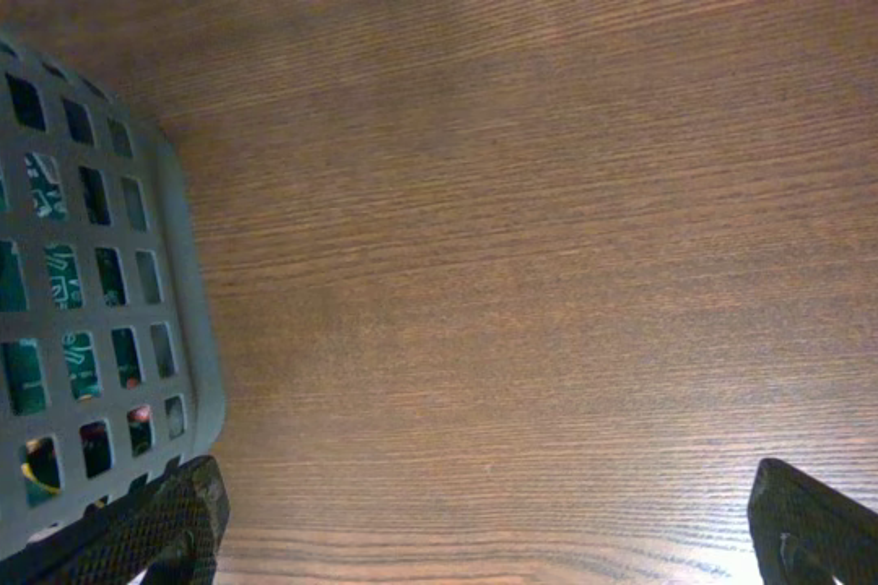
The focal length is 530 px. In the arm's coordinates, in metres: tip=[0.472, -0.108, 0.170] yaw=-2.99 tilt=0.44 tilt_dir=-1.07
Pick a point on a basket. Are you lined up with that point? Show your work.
Basket: pixel (98, 389)
Going straight down, the gripper lands at: (546, 351)
Offset right in the image ~ -0.188 m
Offset up in the image ~ -0.011 m
Image right, in the arm's axes = (cos(yaw), sin(yaw)) = (cos(-2.99), sin(-2.99)) = (-0.989, -0.151)
Image up, in the arm's axes = (-sin(yaw), cos(yaw)) = (0.151, -0.989)
Move = offset right * image right + offset up * image up = -0.188 * (-0.989, -0.151) + (-0.011) * (0.151, -0.989) = (0.184, 0.039) m
Target = tip + move = (0.472, -0.108) + (0.184, 0.039) = (0.656, -0.069) m
Length of the move = sqrt(0.184**2 + 0.039**2) = 0.188 m
Lined up (within 0.02 m)? 0.188 >= 0.02, so no
